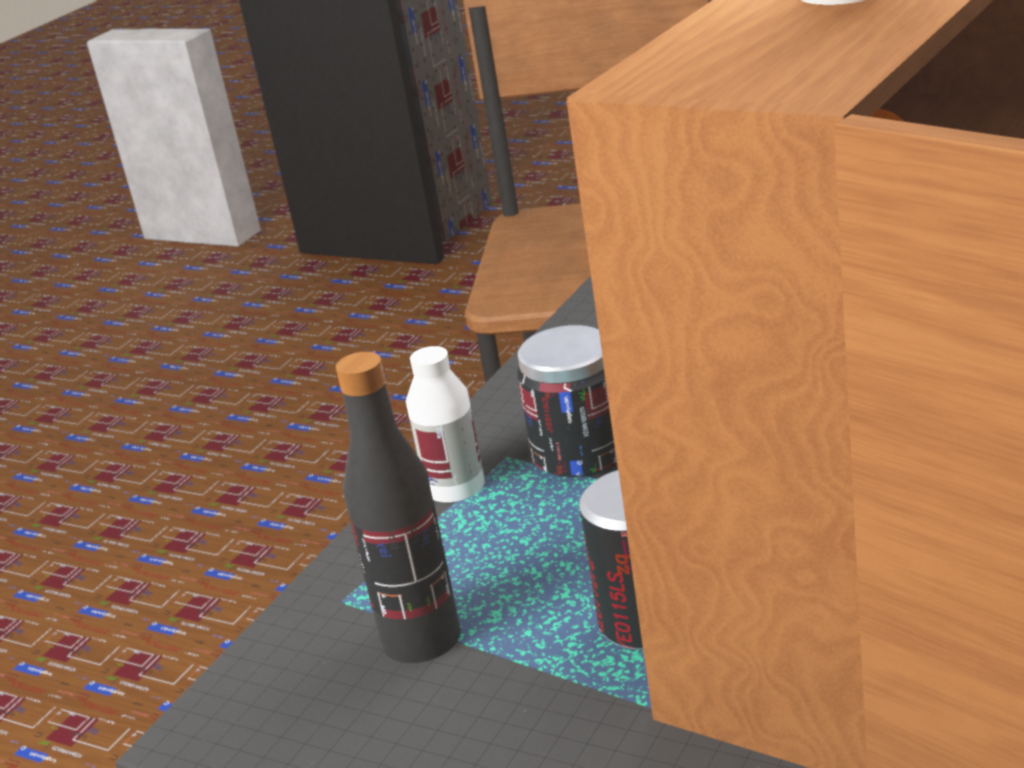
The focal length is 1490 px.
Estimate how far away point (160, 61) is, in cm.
367.7
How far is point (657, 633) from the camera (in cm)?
94.2
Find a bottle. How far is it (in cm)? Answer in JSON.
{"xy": [444, 427], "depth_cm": 121.8}
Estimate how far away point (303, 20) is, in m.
3.398
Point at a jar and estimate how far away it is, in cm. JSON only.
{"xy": [566, 401], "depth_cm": 121.4}
